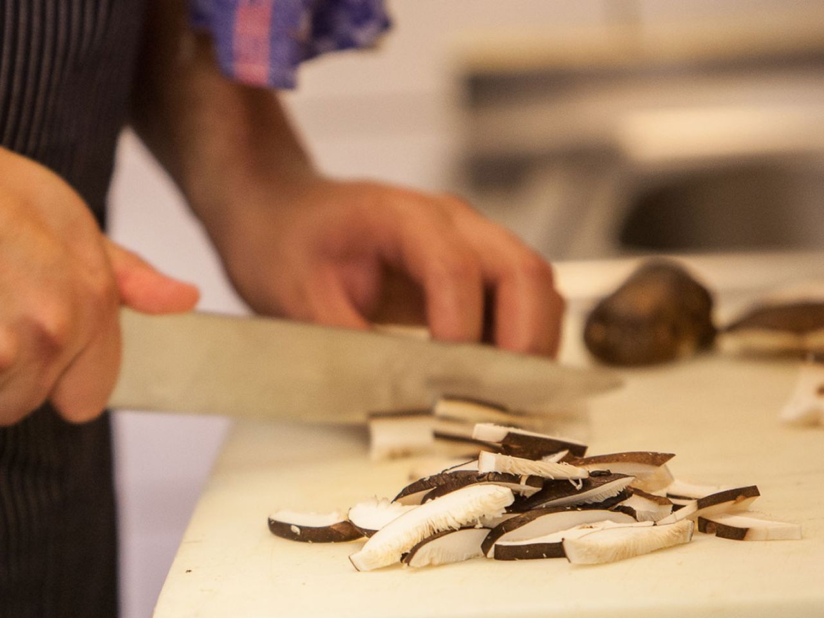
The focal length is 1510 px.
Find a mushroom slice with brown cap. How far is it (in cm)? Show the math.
Pixel: (430, 523)
Endpoints: (351, 561), (508, 488)
Size in the image = sqrt((508 - 351)**2 + (561 - 488)**2) = 173 px
Physical size ~ 5.5 cm
Depth = focal length * physical size / size in the image = 1510 * 5.5 / 173 = 48.0 cm
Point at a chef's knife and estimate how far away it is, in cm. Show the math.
Pixel: (320, 371)
Endpoints: (122, 364), (617, 384)
Size in the image = sqrt((617 - 122)**2 + (384 - 364)**2) = 495 px
Physical size ~ 20.0 cm
Depth = focal length * physical size / size in the image = 1510 * 20.0 / 495 = 61.0 cm
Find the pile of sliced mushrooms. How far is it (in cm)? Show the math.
Pixel: (536, 506)
Endpoints: (268, 519), (796, 527)
Size in the image = sqrt((796 - 268)**2 + (527 - 519)**2) = 528 px
Physical size ~ 17.0 cm
Depth = focal length * physical size / size in the image = 1510 * 17.0 / 528 = 48.6 cm
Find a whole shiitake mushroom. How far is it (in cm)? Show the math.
Pixel: (651, 317)
Endpoints: (585, 342), (711, 296)
Size in the image = sqrt((711 - 585)**2 + (342 - 296)**2) = 134 px
Physical size ~ 6.1 cm
Depth = focal length * physical size / size in the image = 1510 * 6.1 / 134 = 68.7 cm
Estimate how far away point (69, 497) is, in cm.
61.3
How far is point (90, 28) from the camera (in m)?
0.565
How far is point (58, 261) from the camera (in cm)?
49.9
